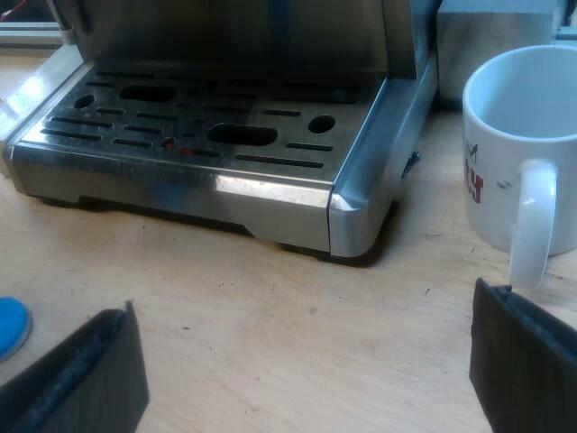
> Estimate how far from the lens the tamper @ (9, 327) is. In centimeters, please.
Roughly 37.9 cm.
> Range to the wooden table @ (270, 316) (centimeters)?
35.8 cm or so.
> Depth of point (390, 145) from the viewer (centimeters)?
It's 35.7 cm away.
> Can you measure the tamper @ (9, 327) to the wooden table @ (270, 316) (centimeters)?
The distance is about 18.0 cm.
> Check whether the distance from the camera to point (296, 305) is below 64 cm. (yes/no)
yes
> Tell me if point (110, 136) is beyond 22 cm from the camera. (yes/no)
yes
